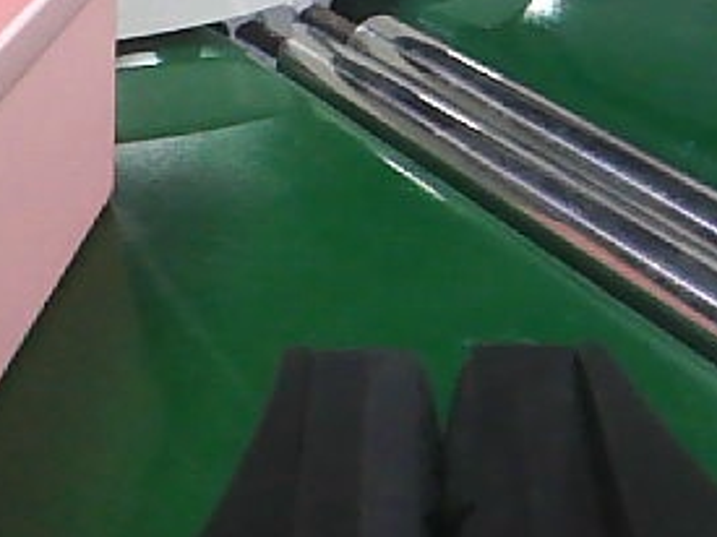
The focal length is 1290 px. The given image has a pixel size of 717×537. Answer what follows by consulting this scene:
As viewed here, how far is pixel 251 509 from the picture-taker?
9.7 centimetres

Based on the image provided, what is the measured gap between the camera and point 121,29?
1.832 feet

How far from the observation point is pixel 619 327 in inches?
15.89

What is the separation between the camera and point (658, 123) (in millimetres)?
526

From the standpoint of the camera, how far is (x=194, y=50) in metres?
0.57

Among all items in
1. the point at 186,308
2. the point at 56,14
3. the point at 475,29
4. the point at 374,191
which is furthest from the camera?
the point at 475,29

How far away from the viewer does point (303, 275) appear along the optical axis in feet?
1.39

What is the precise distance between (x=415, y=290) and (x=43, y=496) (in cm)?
13.3

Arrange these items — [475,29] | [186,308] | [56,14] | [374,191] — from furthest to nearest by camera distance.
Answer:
[475,29], [374,191], [186,308], [56,14]

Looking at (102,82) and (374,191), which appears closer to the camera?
(102,82)

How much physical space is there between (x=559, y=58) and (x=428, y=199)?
0.488 ft

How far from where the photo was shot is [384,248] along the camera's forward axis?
0.44m

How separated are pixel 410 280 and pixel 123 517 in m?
0.13

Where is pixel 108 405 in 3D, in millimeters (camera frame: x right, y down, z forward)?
(-68, 37, 368)

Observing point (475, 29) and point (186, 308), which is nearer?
point (186, 308)

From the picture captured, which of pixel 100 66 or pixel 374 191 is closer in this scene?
pixel 100 66

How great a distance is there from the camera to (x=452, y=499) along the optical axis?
0.10 m

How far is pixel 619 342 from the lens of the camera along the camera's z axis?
15.64 inches

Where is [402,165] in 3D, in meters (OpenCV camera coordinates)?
(0.017, -0.038, 0.487)

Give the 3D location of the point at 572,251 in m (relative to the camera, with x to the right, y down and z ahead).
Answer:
(0.073, -0.005, 0.439)

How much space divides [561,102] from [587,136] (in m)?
0.03

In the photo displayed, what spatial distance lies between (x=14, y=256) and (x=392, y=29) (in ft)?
0.92
